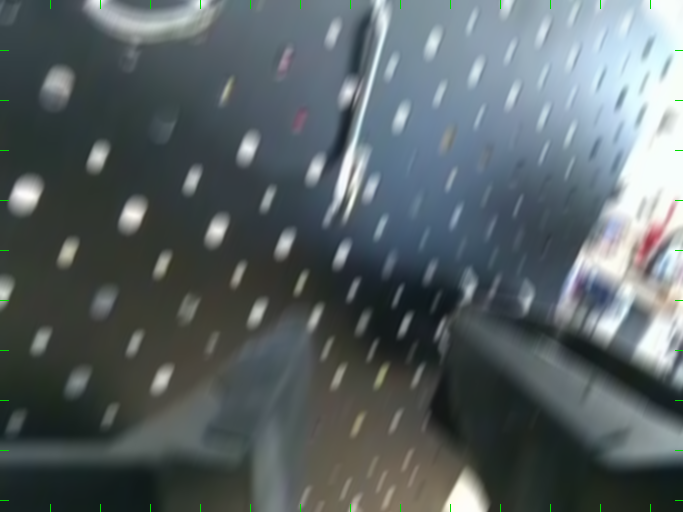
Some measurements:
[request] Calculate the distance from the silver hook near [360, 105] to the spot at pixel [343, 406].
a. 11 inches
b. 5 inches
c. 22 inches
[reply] b. 5 inches
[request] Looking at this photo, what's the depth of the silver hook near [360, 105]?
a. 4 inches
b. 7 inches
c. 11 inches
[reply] b. 7 inches
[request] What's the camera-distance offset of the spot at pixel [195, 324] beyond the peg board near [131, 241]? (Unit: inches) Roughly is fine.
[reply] 1 inch.
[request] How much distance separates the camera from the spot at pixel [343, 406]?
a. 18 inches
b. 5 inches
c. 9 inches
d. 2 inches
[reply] c. 9 inches
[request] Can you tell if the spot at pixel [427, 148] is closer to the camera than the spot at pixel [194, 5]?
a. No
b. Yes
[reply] a. No
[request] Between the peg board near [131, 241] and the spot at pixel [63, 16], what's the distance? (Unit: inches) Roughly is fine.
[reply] 2 inches.
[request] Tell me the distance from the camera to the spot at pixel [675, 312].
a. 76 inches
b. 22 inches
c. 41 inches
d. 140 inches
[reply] a. 76 inches
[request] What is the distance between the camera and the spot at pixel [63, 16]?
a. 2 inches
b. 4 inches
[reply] b. 4 inches
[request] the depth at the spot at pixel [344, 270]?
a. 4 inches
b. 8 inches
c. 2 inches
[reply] b. 8 inches
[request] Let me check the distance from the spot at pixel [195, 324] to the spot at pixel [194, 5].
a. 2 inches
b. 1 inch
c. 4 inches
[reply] c. 4 inches
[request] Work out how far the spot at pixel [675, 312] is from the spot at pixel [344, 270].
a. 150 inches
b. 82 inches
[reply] b. 82 inches
